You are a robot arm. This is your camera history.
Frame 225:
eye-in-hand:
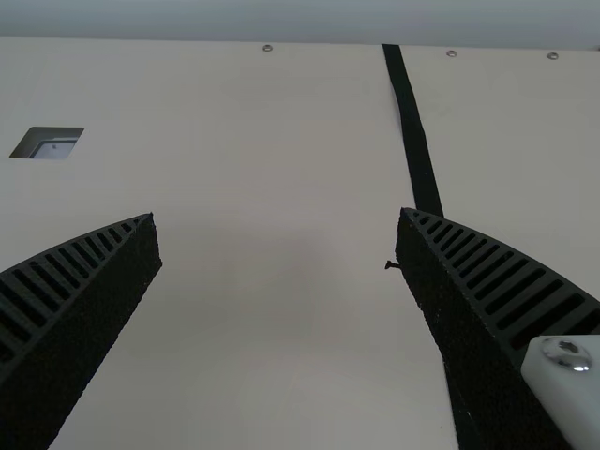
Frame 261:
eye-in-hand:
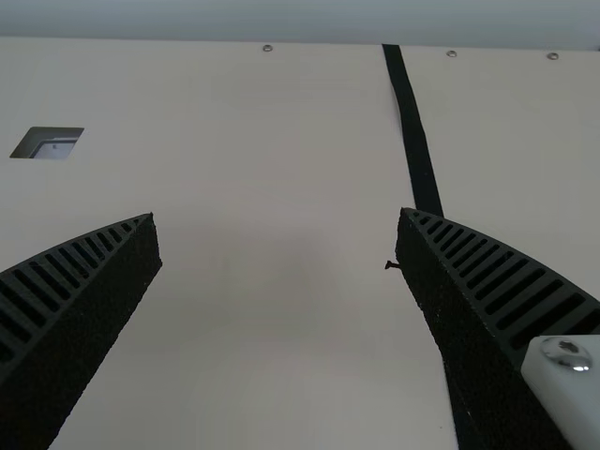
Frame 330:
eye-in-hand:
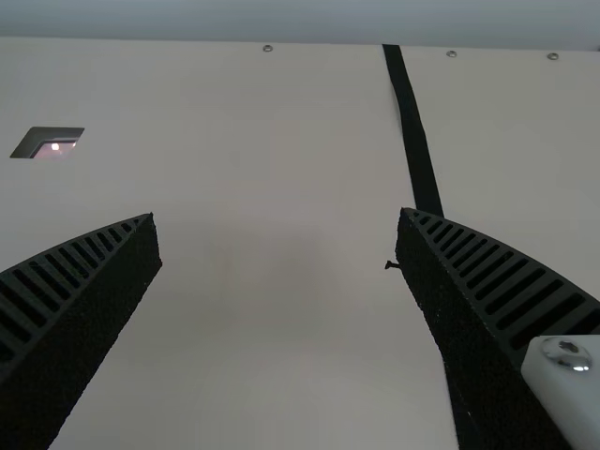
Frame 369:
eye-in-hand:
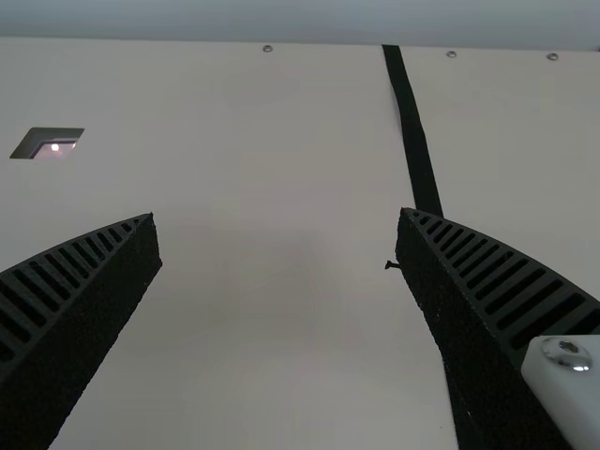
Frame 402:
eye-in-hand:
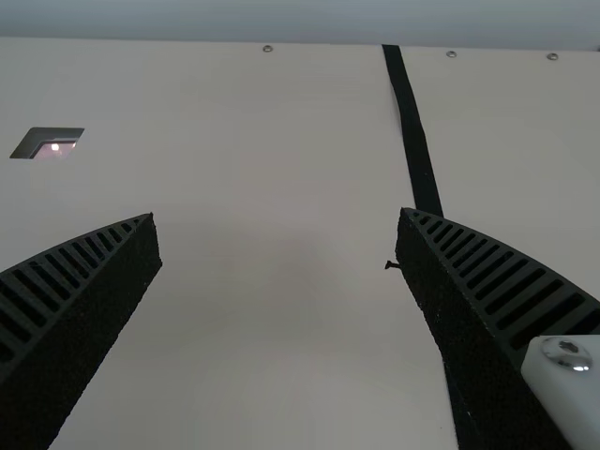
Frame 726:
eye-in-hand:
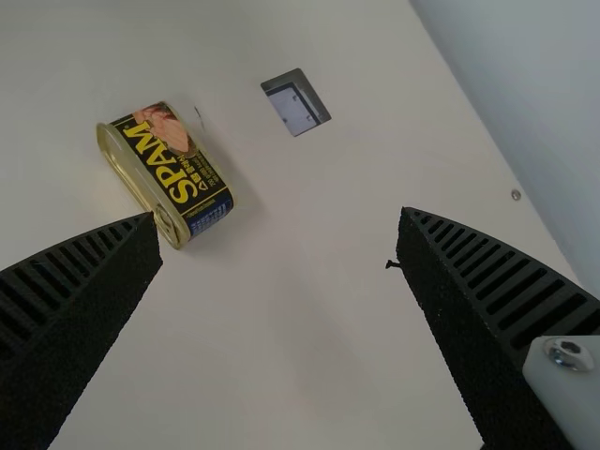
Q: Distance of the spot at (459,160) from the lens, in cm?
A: 43.5 centimeters
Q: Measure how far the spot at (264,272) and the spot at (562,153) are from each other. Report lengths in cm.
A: 39.7 centimeters
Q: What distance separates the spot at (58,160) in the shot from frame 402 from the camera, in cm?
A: 38.4 centimeters
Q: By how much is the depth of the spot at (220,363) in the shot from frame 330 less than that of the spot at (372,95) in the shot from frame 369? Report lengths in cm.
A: 18.9 centimeters
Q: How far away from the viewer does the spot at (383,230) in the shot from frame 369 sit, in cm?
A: 33.3 centimeters
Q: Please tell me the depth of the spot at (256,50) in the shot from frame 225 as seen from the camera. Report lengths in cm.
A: 51.3 centimeters
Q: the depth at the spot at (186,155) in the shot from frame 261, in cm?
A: 38.9 centimeters
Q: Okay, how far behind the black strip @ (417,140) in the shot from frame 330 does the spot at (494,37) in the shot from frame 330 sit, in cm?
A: 14.0 centimeters
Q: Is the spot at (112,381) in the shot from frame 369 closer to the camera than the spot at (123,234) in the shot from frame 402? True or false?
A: false
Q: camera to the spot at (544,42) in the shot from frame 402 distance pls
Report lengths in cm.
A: 54.4 centimeters
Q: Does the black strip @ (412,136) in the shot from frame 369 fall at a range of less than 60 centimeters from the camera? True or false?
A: true
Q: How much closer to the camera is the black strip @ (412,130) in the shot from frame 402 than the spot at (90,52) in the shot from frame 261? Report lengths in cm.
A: 9.4 centimeters
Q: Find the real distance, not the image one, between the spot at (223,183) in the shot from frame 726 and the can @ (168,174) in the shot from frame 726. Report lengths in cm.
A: 3.8 centimeters
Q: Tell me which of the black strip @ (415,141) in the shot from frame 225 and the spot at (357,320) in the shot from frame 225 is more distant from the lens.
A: the black strip @ (415,141) in the shot from frame 225
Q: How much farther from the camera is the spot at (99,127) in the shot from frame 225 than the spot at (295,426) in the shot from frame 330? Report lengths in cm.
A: 17.5 centimeters
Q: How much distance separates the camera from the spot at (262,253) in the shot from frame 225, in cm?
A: 31.8 centimeters
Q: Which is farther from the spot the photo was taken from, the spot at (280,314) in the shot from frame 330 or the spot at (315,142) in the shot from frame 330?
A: the spot at (315,142) in the shot from frame 330
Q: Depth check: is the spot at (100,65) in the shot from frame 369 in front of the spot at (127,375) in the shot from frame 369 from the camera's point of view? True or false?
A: false
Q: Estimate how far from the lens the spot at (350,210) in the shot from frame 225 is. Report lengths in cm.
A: 34.6 centimeters
